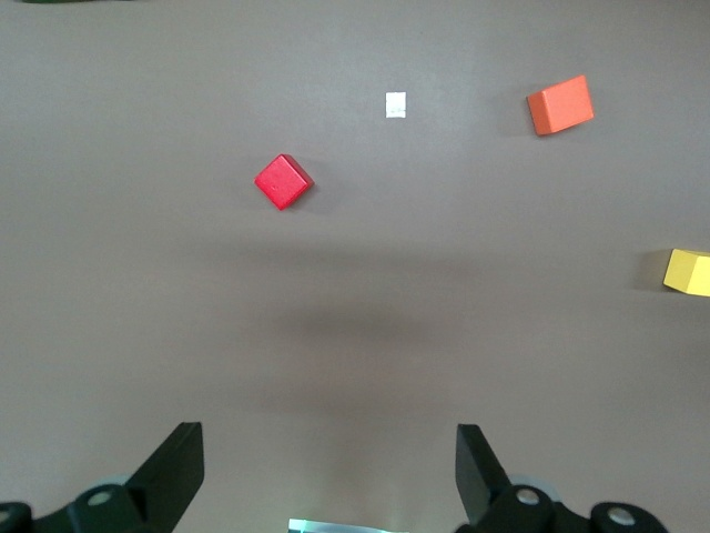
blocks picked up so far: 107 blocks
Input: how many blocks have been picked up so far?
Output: 107 blocks
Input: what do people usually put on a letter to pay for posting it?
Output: a postage stamp
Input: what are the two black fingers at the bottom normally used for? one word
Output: gripping
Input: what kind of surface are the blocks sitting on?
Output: a plain grey surface
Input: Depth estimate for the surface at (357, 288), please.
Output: 590 mm.
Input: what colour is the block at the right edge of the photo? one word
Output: yellow
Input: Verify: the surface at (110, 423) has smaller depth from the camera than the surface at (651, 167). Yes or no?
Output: No.
